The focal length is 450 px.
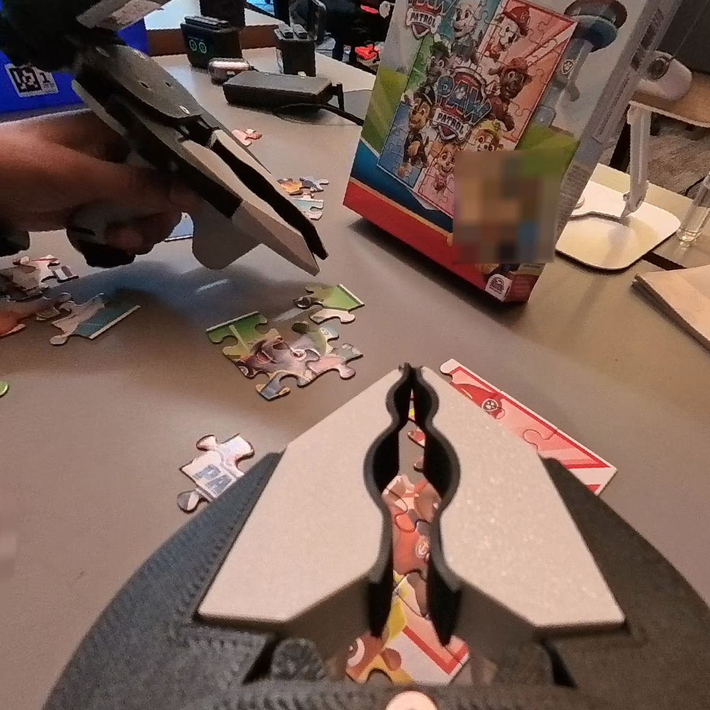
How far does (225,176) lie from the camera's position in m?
0.294

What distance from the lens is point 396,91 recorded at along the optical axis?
0.362 metres

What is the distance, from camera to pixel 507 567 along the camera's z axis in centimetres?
6.5

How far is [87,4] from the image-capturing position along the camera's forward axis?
26.5cm

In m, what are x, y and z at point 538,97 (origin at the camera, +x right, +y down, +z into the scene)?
(0.114, -0.152, 0.281)

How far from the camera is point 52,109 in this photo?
2.030 feet

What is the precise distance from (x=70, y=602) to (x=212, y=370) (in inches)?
5.32

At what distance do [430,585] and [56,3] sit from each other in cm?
32.1

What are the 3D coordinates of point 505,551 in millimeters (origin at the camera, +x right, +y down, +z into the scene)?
(25, 33, 68)

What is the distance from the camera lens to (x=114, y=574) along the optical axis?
7.54 inches

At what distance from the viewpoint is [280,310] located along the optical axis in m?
0.327

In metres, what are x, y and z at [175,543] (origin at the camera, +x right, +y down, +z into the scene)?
(-0.029, 0.032, 0.076)

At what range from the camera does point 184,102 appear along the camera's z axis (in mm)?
311

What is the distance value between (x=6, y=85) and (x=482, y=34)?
533mm

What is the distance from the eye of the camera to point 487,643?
64 mm
